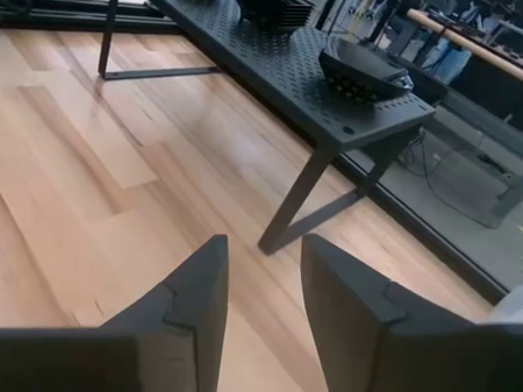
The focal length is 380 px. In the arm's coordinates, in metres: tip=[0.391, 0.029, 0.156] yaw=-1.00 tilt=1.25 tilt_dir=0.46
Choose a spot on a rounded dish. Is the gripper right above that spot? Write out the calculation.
Rounded dish: pixel (364, 69)
Where the gripper would land: below the image
Offset right in the image ≈ 0.119 m
Offset up in the image ≈ 0.256 m
Image right, in the arm's axes = (cos(yaw), sin(yaw)) = (cos(-1.00), sin(-1.00)) = (0.540, -0.841)
Image up, in the arm's axes = (-sin(yaw), cos(yaw)) = (0.841, 0.540)
Move = offset right × image right + offset up × image up = 0.119 × (0.540, -0.841) + 0.256 × (0.841, 0.540) = (0.280, 0.038) m
New position = tip + move = (0.391, 0.029) + (0.280, 0.038) = (0.671, 0.067) m
Length of the move = √(0.280² + 0.038²) = 0.283 m
Lined up (within 0.02 m)? 0.283 ≥ 0.02, so no
